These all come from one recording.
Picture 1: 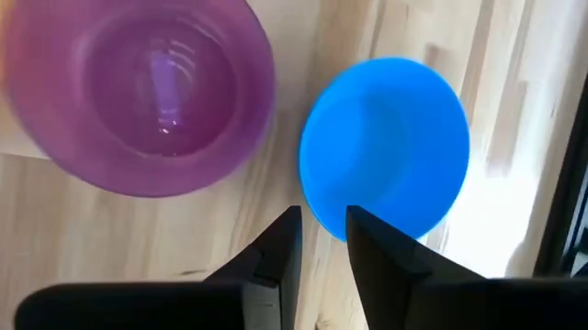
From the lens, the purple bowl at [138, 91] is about 0.181 meters away.
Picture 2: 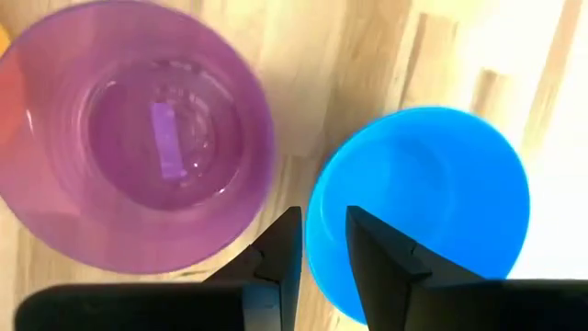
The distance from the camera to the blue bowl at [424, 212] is 0.201 meters.
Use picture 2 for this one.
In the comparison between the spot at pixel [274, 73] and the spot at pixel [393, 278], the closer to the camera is the spot at pixel [393, 278].
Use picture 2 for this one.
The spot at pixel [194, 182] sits 0.178 meters from the camera.
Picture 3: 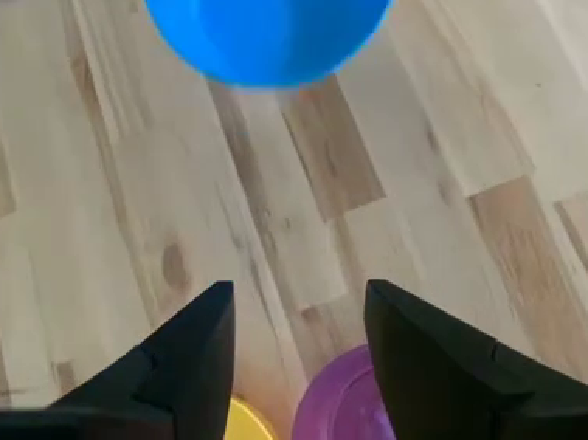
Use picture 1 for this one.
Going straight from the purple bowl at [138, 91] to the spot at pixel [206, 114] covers 0.042 meters.
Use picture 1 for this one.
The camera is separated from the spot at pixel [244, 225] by 0.213 meters.
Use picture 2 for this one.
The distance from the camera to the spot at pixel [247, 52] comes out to 0.167 meters.
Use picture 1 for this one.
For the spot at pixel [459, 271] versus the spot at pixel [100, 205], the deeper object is the spot at pixel [100, 205].
